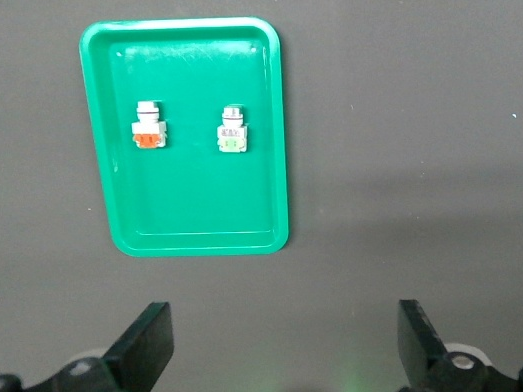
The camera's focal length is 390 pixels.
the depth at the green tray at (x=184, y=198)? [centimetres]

58.4 centimetres

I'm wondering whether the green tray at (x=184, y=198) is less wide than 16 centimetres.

No

